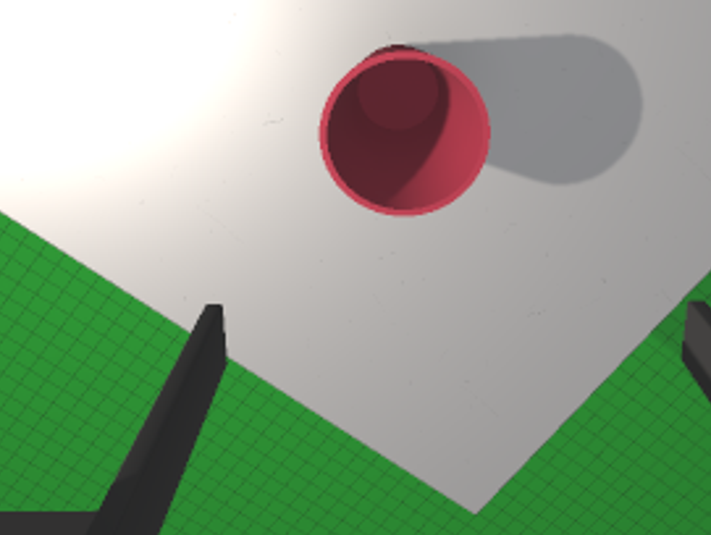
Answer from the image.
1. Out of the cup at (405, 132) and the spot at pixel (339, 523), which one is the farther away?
The spot at pixel (339, 523).
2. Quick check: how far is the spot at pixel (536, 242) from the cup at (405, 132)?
10.2 cm.
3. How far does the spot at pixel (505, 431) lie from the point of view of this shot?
45.7 cm.
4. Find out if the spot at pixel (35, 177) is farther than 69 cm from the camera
No.
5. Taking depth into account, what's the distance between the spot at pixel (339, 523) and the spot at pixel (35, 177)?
111.6 cm.
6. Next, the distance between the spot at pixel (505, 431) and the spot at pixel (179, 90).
28.2 cm.
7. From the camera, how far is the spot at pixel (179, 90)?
36.9 cm.
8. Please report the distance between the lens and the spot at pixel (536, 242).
40.1 cm.
